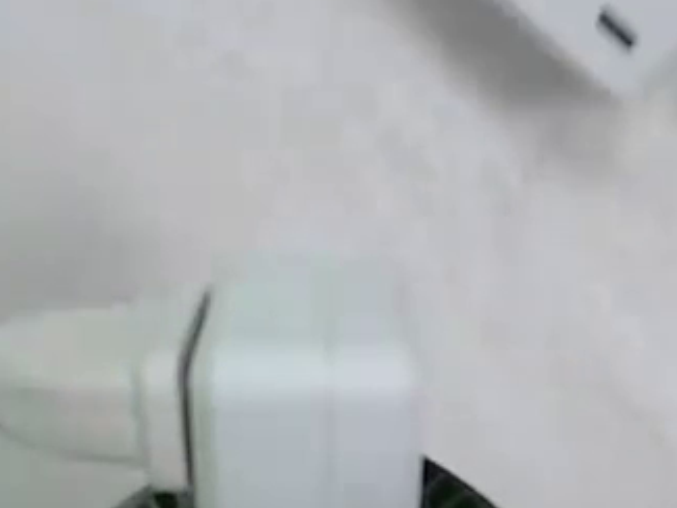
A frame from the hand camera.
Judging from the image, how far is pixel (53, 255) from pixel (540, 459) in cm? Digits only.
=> 11.3
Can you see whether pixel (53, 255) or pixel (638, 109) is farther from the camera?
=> pixel (53, 255)
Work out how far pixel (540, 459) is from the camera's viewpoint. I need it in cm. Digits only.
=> 19.6
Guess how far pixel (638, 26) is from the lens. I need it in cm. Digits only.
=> 14.9
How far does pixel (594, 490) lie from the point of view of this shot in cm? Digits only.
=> 19.5
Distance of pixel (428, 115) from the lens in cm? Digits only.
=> 17.8
